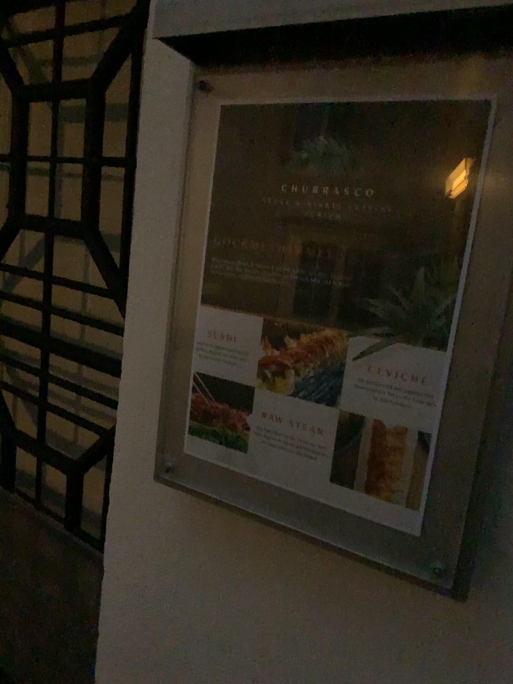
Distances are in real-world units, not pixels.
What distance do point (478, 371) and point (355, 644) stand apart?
1.22ft

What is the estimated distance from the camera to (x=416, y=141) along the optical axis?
54cm

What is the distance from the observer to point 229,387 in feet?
2.20

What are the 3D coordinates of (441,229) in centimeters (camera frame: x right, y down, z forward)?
(17, -10, 53)

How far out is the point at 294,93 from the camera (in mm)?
600

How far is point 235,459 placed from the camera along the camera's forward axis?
2.22 ft

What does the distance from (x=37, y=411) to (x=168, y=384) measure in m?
1.07

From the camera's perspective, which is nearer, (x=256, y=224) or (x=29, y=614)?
(x=256, y=224)

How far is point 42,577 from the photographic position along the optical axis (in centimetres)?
159

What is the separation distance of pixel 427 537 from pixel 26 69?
1.63 m

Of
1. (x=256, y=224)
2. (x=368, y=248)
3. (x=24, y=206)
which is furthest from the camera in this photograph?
(x=24, y=206)

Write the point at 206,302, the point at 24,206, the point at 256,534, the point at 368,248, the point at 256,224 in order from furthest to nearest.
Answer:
the point at 24,206, the point at 256,534, the point at 206,302, the point at 256,224, the point at 368,248

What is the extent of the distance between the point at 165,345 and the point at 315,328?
231mm

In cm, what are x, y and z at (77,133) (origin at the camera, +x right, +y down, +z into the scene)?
(-49, -56, 157)

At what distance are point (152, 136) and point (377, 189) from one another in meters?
0.34

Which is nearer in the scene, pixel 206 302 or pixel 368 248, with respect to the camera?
pixel 368 248

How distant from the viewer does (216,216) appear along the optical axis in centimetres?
66

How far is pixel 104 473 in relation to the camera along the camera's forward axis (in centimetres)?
162

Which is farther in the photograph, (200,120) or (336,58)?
(200,120)

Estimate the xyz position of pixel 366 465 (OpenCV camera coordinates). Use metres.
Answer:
(0.11, 0.14, 0.59)

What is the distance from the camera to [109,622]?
0.86 metres

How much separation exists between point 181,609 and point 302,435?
36cm

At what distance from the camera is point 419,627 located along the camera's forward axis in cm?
63
